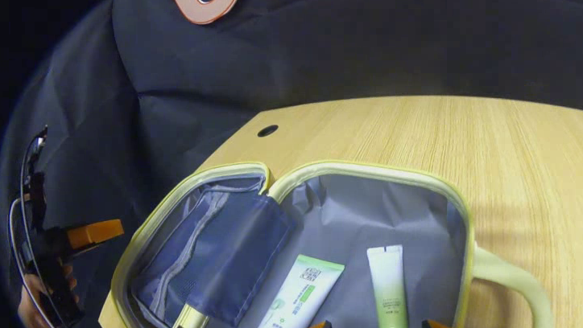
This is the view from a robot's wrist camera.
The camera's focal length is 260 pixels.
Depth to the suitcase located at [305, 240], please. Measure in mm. 275 mm
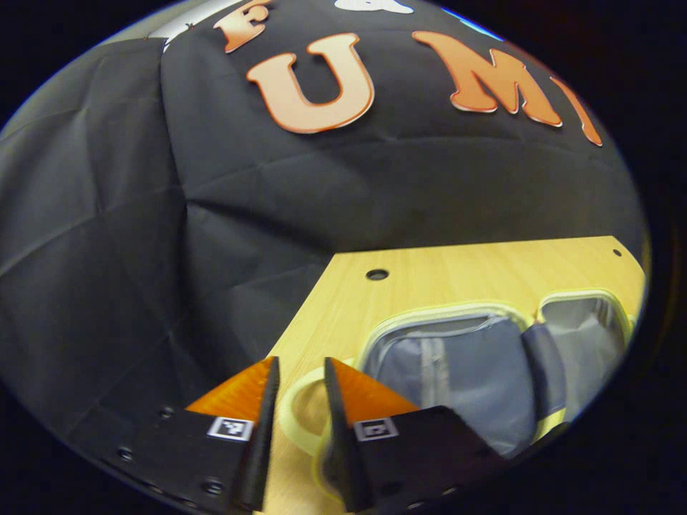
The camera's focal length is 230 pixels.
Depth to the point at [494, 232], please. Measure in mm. 567 mm
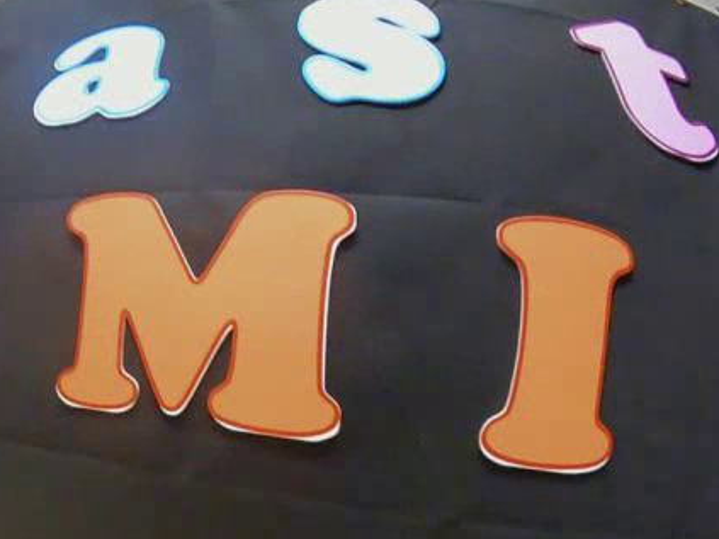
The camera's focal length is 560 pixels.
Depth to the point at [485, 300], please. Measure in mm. 581 mm
